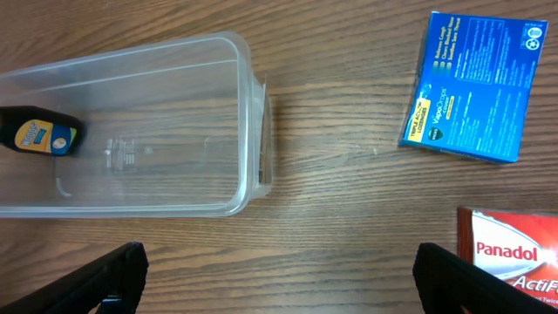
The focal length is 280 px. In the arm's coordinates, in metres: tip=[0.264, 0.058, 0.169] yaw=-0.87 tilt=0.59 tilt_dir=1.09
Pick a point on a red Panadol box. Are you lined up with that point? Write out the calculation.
Red Panadol box: pixel (515, 253)
Spot straight below the gripper: (323, 212)
Error right in the image ≈ 0.139 m
Error up in the image ≈ -0.023 m
Image right, in the arm's axes = (cos(yaw), sin(yaw)) = (cos(-0.87), sin(-0.87)) = (0.645, -0.764)
Image up, in the arm's axes = (-sin(yaw), cos(yaw)) = (0.764, 0.645)
Move = error right × image right + error up × image up = 0.139 × (0.645, -0.764) + (-0.023) × (0.764, 0.645) = (0.072, -0.121) m
Target = tip + move = (0.264, 0.058) + (0.072, -0.121) = (0.336, -0.063) m
Length of the move = √(0.072² + (-0.121)²) = 0.141 m
Lined up (within 0.02 m)? 0.141 ≥ 0.02, so no
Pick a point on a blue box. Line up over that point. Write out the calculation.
Blue box: pixel (476, 87)
Spot straight below the gripper: (323, 212)
Error right in the image ≈ 0.123 m
Error up in the image ≈ 0.102 m
Image right, in the arm's axes = (cos(yaw), sin(yaw)) = (cos(-0.87), sin(-0.87)) = (0.645, -0.764)
Image up, in the arm's axes = (-sin(yaw), cos(yaw)) = (0.764, 0.645)
Move = error right × image right + error up × image up = 0.123 × (0.645, -0.764) + 0.102 × (0.764, 0.645) = (0.157, -0.028) m
Target = tip + move = (0.264, 0.058) + (0.157, -0.028) = (0.421, 0.030) m
Length of the move = √(0.157² + (-0.028)²) = 0.159 m
Lined up before moving (within 0.02 m)? 0.159 ≥ 0.02, so no
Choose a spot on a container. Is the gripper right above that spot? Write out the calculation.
Container: pixel (157, 139)
Spot straight below the gripper: (323, 212)
Error right in the image ≈ -0.191 m
Error up in the image ≈ 0.079 m
Image right, in the arm's axes = (cos(yaw), sin(yaw)) = (cos(-0.87), sin(-0.87)) = (0.645, -0.764)
Image up, in the arm's axes = (-sin(yaw), cos(yaw)) = (0.764, 0.645)
Move = error right × image right + error up × image up = -0.191 × (0.645, -0.764) + 0.079 × (0.764, 0.645) = (-0.063, 0.197) m
Target = tip + move = (0.264, 0.058) + (-0.063, 0.197) = (0.201, 0.255) m
Length of the move = √((-0.063)² + 0.197²) = 0.207 m
Lined up (within 0.02 m)? 0.207 ≥ 0.02, so no
